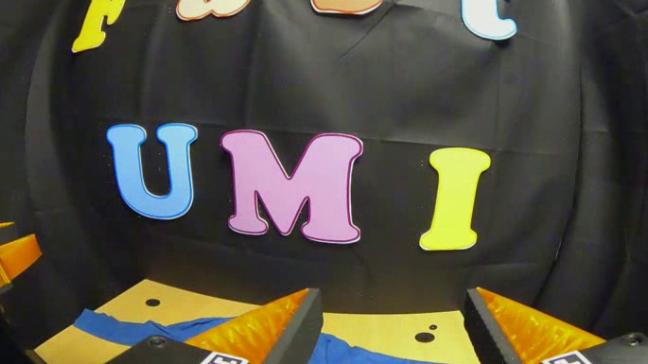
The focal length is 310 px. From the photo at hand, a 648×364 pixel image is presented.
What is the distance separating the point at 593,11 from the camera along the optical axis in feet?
1.623

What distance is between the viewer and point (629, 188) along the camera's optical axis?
48.3cm

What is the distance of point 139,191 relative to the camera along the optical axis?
0.764 metres

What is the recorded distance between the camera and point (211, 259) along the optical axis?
835mm

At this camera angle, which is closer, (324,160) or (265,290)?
(324,160)

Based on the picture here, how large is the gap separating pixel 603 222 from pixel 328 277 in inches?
31.98

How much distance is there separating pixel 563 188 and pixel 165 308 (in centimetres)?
130.1

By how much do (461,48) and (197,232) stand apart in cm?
90.2

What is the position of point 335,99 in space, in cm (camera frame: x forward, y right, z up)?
(67.7, 2.2, 21.5)

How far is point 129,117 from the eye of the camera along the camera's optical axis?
70.7 centimetres

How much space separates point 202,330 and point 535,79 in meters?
1.229

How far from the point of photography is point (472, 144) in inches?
26.88

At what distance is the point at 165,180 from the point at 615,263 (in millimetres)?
1272

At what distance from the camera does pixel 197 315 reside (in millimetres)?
787

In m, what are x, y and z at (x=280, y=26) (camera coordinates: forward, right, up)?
(0.638, -0.122, 0.418)

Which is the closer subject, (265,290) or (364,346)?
(364,346)

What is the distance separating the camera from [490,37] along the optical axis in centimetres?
62.3

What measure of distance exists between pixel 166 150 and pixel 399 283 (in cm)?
76.5

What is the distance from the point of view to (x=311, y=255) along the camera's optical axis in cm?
79.7

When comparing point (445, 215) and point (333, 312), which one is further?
point (333, 312)

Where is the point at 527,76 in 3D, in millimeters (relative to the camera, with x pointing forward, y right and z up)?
(634, 542, 324)
